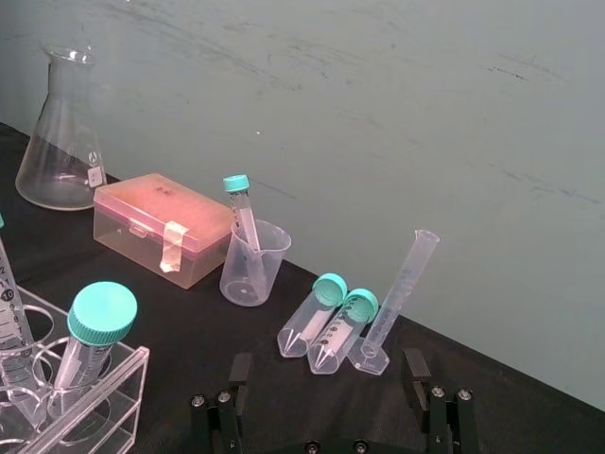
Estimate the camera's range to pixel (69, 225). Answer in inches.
14.7 in
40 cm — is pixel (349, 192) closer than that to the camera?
No
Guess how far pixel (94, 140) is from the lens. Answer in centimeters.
38.9 cm
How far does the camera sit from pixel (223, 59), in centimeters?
66.7 cm
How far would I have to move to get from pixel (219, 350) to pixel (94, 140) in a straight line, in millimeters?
263 mm
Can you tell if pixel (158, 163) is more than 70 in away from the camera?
No
